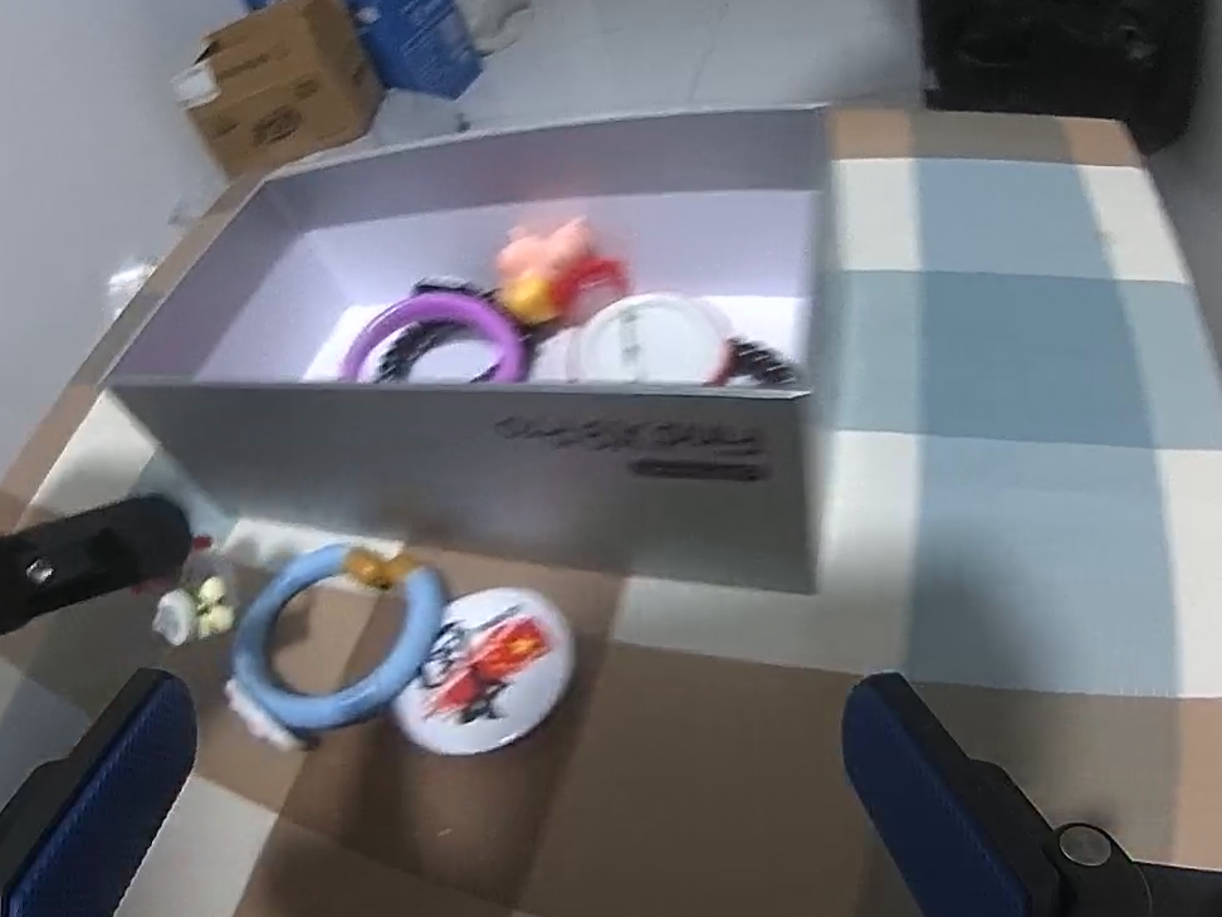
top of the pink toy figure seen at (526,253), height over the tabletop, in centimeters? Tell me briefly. It reaches 2.8 centimeters.
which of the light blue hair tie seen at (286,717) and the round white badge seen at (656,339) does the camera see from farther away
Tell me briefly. The round white badge sits farther back.
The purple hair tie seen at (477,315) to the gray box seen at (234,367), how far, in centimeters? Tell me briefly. 8.1 centimeters or so.
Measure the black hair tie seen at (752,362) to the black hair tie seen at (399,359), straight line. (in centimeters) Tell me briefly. Around 11.3 centimeters.
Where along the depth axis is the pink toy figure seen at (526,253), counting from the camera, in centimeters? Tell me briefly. The pink toy figure seen at (526,253) sits about 21.9 centimeters away.
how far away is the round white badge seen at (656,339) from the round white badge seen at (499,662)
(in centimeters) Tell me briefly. It's about 9.2 centimeters.
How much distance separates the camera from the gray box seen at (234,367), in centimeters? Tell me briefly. About 23.5 centimeters.
